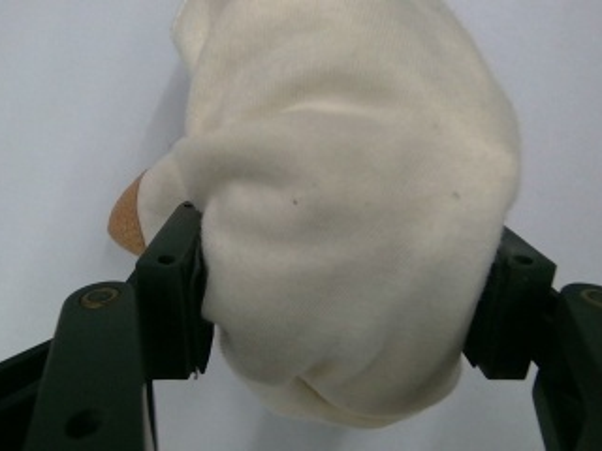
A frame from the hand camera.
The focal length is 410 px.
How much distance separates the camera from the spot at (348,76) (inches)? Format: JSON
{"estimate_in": 2.8}
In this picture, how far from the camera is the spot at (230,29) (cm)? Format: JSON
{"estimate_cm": 7.9}
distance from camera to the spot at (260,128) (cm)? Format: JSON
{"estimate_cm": 7.2}
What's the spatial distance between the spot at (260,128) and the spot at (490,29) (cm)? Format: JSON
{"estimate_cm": 11.3}
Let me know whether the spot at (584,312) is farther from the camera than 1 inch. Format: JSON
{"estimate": true}
